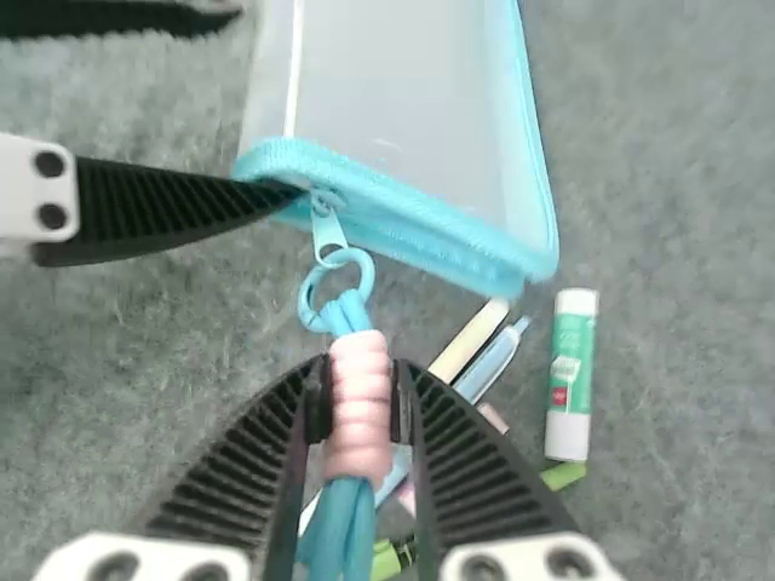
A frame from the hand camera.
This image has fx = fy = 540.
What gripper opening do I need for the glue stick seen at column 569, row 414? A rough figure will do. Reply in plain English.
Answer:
Probably around 2 cm.
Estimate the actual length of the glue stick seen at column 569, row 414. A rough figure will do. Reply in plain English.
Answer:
close to 8 cm
